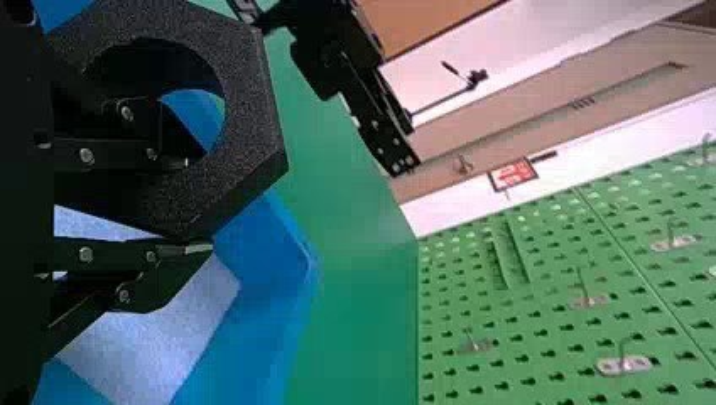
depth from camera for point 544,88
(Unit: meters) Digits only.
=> 2.050
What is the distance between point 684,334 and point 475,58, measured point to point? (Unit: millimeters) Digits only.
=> 2946
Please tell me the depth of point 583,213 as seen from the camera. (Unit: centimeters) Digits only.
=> 96.4
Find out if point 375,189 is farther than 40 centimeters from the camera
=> yes
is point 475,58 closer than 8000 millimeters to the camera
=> yes
